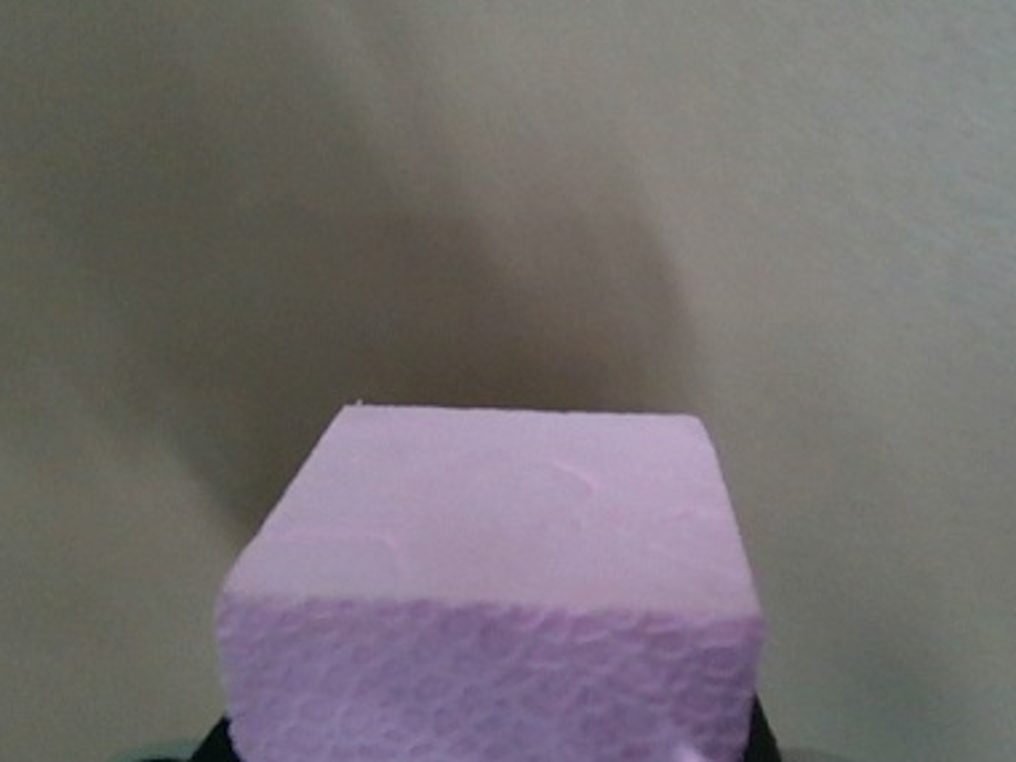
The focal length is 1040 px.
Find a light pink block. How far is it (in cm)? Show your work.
Position in the image: (492, 622)
Endpoints: (228, 684), (753, 684)
Apparent size = 753 - 228 = 525 px
Real size ~ 5.8 cm
Distance from the camera = focal length * real size / apparent size = 1040 * 5.8 / 525 = 11.5 cm
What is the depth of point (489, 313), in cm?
18.2
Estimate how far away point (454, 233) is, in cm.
17.7
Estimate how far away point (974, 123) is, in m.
0.165
